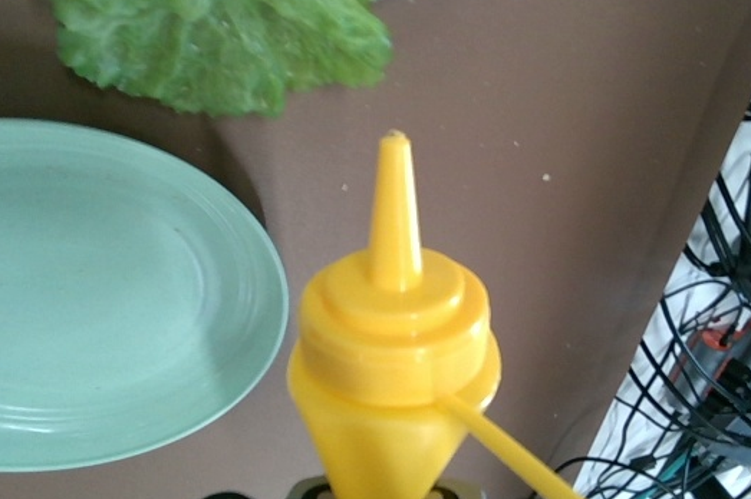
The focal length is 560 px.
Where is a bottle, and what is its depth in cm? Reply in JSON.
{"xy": [389, 340], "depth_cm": 10.3}
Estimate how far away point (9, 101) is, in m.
0.21
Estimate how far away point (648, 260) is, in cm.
43.6
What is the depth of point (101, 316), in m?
0.27
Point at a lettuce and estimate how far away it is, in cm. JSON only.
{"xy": [206, 5], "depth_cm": 18.6}
